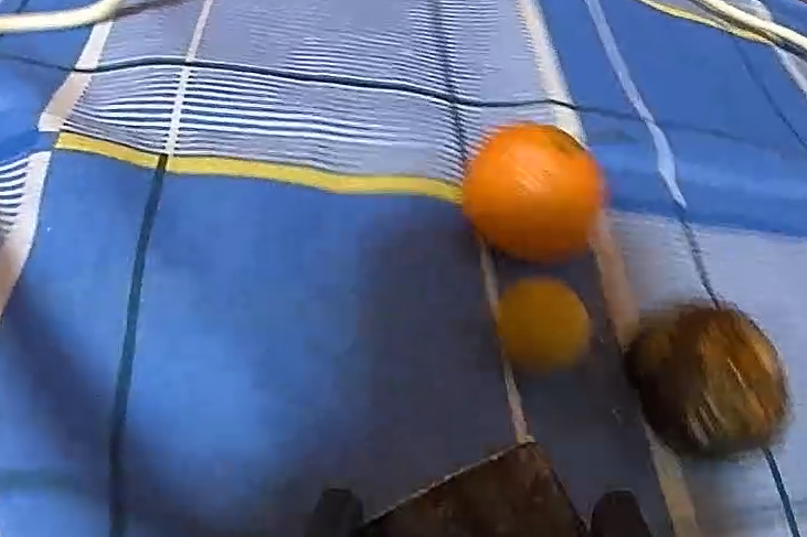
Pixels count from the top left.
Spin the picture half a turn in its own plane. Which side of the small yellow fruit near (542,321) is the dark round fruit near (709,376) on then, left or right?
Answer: Left
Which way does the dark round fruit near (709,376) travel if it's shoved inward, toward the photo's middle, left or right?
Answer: Left
